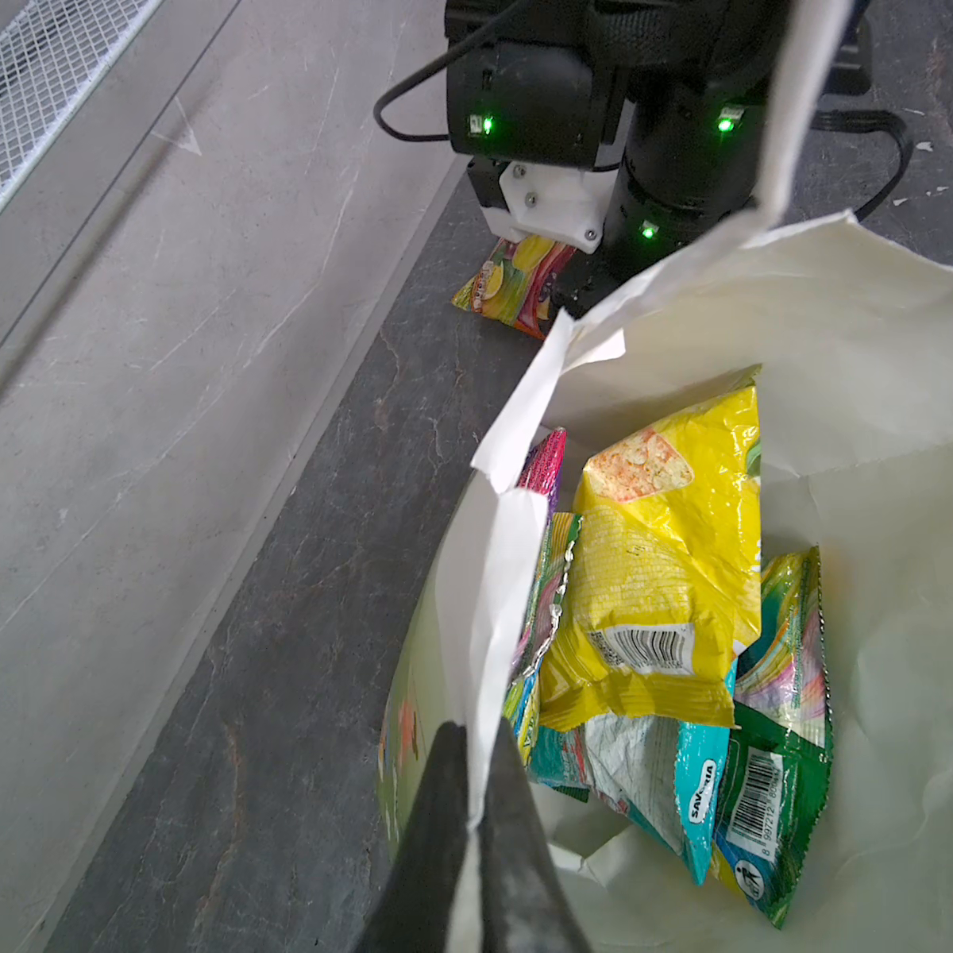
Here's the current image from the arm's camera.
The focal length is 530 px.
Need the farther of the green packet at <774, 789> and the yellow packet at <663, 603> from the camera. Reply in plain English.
I think the green packet.
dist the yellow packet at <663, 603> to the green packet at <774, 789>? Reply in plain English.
About 12 cm, straight-line.
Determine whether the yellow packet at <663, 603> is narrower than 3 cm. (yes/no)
no
